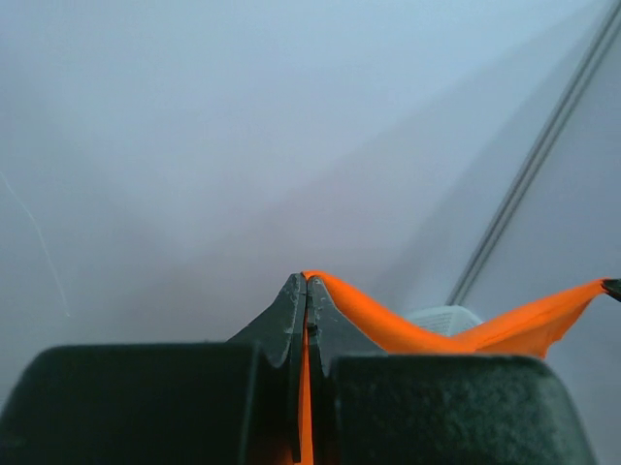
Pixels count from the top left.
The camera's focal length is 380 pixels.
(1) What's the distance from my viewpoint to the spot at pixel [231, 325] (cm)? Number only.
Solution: 76.1
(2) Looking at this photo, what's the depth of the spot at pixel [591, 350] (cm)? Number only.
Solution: 83.8
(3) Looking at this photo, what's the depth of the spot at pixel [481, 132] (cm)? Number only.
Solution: 78.7
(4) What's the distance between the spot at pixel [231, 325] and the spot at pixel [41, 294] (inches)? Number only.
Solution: 13.1
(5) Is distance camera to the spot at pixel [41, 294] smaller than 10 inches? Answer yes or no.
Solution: no
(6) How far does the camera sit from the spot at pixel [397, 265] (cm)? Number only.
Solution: 91.1
